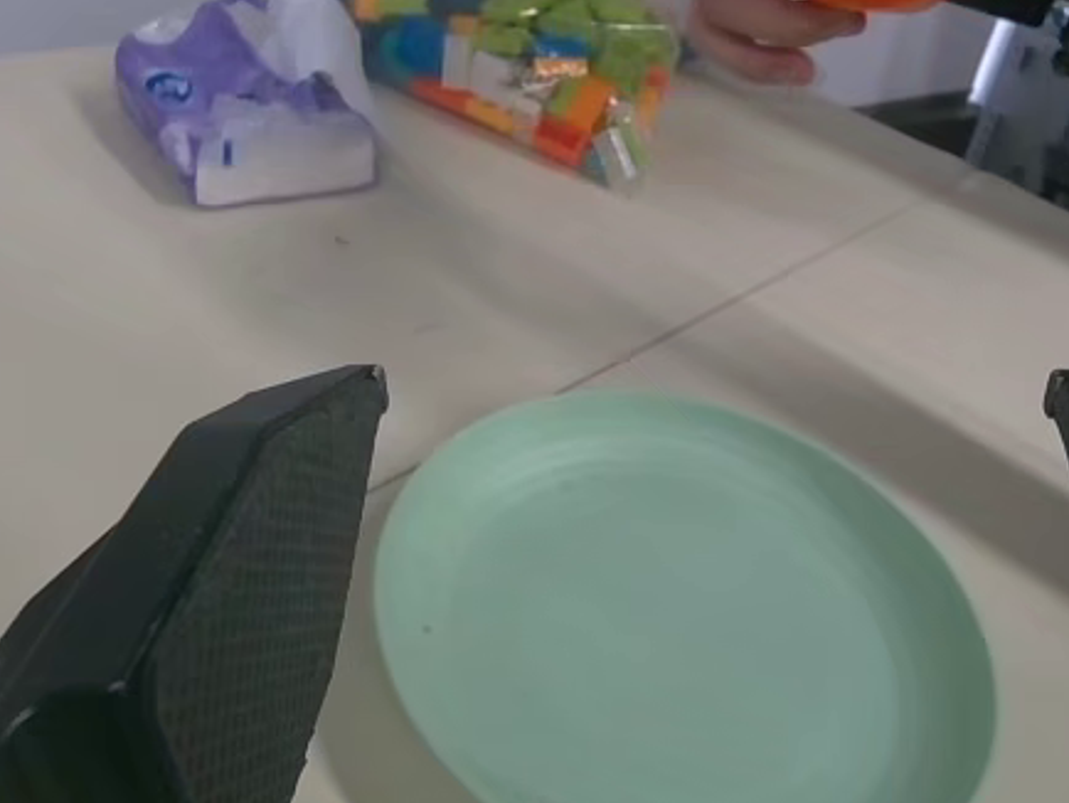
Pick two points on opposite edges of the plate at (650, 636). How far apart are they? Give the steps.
True size ≈ 18.4 cm
Edge pixels: (390, 521), (978, 782)
Size in the image = √((978 - 390)² + (782 - 521)²) = 643 px
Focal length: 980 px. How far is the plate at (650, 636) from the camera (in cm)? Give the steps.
Depth = focal length · true size / size in the image = 980 · 18.4 / 643 = 28.0 cm
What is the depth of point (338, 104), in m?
0.48
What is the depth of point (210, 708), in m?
0.06
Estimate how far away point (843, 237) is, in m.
0.60
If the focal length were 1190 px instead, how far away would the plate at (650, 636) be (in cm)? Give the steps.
Depth = focal length · true size / size in the image = 1190 · 18.4 / 643 = 34.1 cm
